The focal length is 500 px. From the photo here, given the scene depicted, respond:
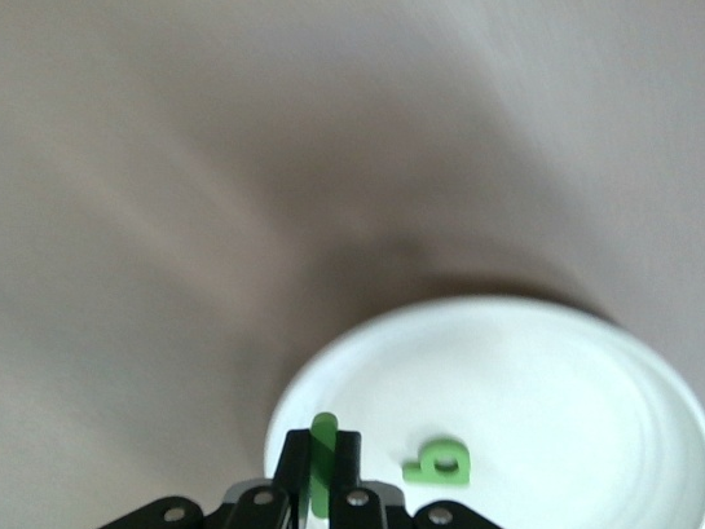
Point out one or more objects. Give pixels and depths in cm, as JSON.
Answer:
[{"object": "beige plate", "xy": [563, 393], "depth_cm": 22.0}]

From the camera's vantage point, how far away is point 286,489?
12.3cm

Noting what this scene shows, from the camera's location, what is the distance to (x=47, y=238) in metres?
0.23

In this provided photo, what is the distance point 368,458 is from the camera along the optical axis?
244 mm

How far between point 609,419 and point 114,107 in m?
0.25

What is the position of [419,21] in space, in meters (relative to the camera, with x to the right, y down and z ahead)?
(0.024, -0.087, 0.180)

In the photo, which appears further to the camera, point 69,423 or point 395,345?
point 69,423

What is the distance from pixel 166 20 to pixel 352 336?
0.14 metres

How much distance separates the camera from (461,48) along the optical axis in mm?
181

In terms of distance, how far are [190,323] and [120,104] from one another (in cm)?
10.1

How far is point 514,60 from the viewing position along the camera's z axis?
7.09 inches

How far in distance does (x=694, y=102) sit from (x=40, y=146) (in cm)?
25.9

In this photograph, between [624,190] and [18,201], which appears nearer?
[624,190]

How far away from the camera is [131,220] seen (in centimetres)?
22.3

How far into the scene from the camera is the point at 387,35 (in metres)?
0.18

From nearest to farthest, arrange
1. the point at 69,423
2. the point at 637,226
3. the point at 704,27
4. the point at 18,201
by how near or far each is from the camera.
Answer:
1. the point at 704,27
2. the point at 637,226
3. the point at 18,201
4. the point at 69,423

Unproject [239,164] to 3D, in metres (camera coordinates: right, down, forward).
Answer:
(-0.046, -0.041, 0.208)

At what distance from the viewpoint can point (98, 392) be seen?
0.858 feet
